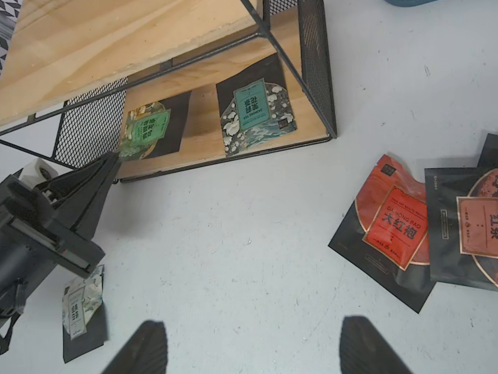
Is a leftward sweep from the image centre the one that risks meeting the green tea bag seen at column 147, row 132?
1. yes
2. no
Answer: 1
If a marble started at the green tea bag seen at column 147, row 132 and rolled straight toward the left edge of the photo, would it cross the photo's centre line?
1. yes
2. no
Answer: 2
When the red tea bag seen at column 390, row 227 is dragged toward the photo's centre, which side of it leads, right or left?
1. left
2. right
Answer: 1
